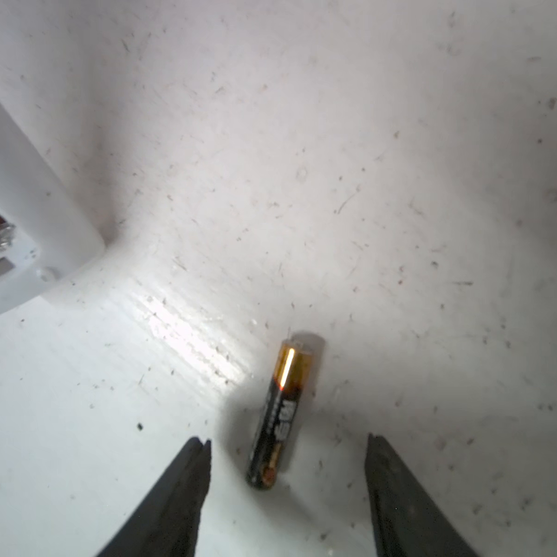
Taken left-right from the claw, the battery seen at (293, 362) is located 0.003 meters to the right.
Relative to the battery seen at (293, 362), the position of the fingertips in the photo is lower.
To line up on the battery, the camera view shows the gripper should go up.
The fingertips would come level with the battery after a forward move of 0.013 meters.
